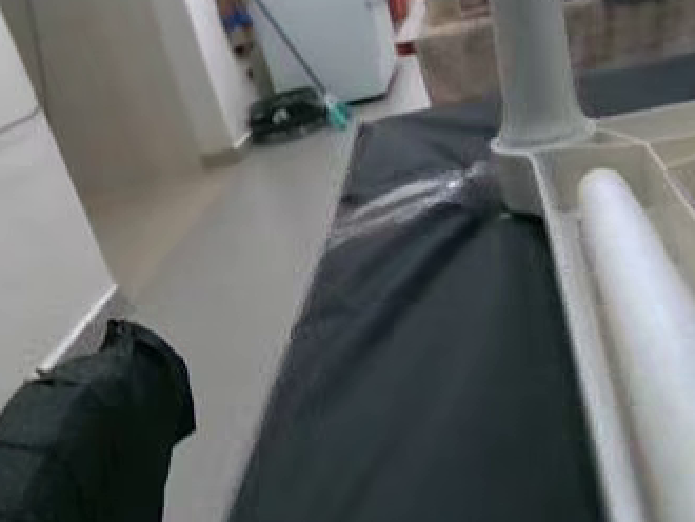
For my depth test, please say which of the surface at (123, 419) and the surface at (576, 238) is the farther object.
Answer:
The surface at (576, 238).
Check whether the surface at (489, 337) lies at a greater depth than the surface at (64, 432).
Answer:
Yes.
So how far is the surface at (523, 135) from the surface at (489, 337)? In centimetres, please. No need to be exact.
Answer:
13 centimeters.
What's the camera's distance to the surface at (498, 276)? In centimetres, please. No need to be exact.
Answer:
36 centimeters.
The surface at (523, 135) vs the surface at (607, 306): is the first one farther from the camera?
Answer:
Yes.
Straight-line distance, the surface at (64, 432) to the surface at (607, 306)? In centimetres, please. No need to be exact.
Answer:
21 centimeters.
